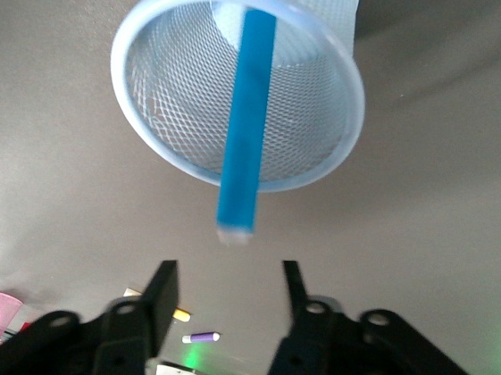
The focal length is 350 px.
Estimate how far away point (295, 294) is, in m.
0.129
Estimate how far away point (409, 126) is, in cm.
23.0
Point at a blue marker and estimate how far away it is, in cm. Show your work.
Pixel: (245, 137)
Edges: (229, 125), (264, 129)
Span in the image = sqrt((264 - 229)**2 + (129 - 125)**2) = 35 px
Actual span ~ 1.4 cm
Distance from the camera = focal length * actual span / span in the image = 350 * 1.4 / 35 = 14.0 cm
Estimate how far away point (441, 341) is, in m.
0.480
